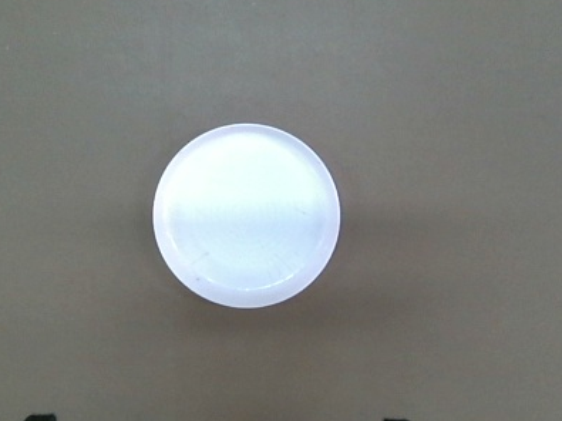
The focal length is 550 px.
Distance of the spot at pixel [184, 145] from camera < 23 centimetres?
Nope.

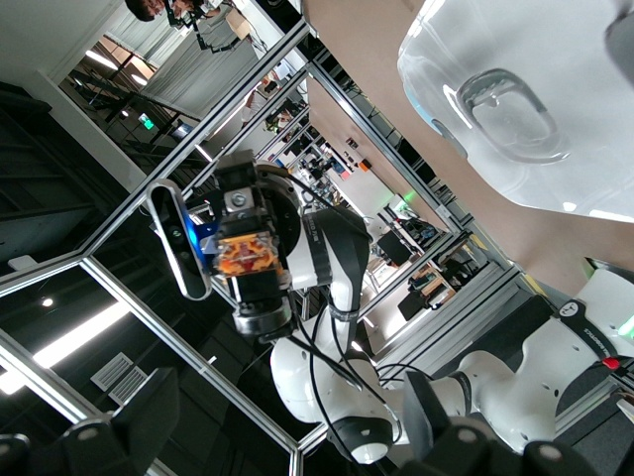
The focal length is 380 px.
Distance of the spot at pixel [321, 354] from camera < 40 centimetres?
Nope.

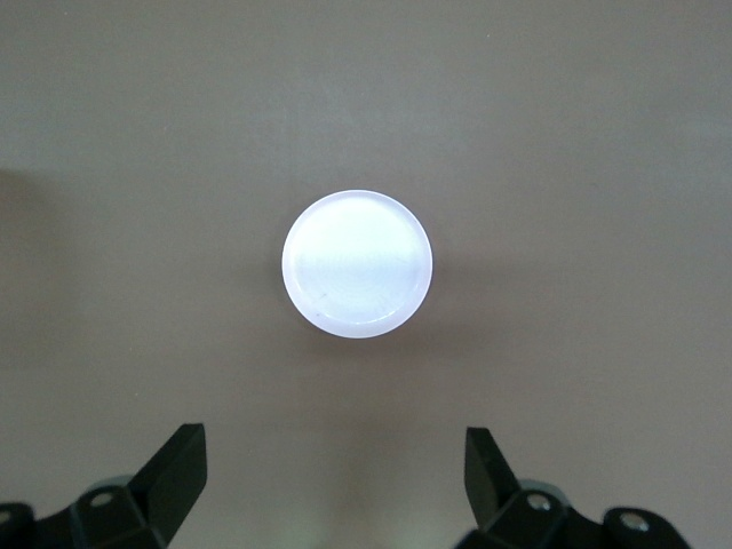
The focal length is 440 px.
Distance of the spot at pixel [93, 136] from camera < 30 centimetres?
Nope.

